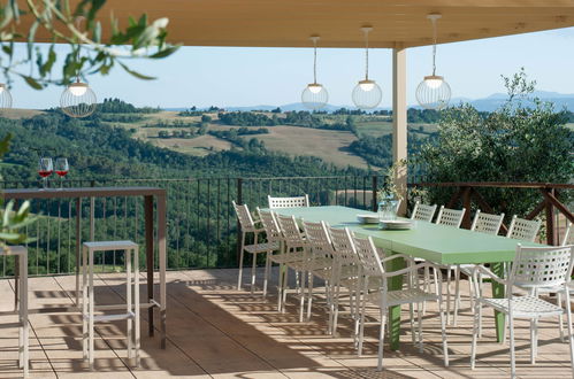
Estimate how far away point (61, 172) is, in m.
5.551
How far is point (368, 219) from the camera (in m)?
6.668
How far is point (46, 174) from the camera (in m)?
5.430
